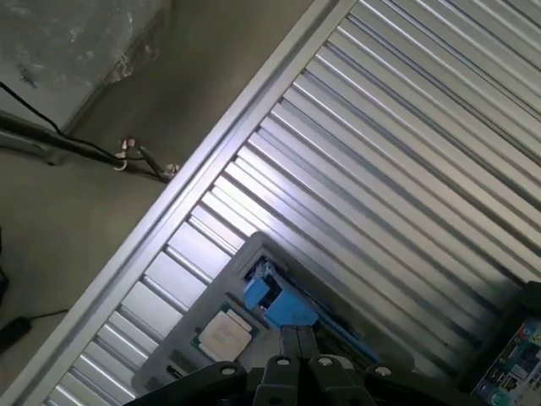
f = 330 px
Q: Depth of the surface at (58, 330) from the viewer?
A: Roughly 34.0 cm.
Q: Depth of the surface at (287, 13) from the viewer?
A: Roughly 123.1 cm.
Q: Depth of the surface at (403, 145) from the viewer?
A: Roughly 35.4 cm.
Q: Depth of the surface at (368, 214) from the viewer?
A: Roughly 35.0 cm.
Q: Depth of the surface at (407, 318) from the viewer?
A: Roughly 34.6 cm.
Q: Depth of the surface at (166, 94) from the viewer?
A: Roughly 120.9 cm.
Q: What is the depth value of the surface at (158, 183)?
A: Roughly 121.6 cm from the viewpoint.
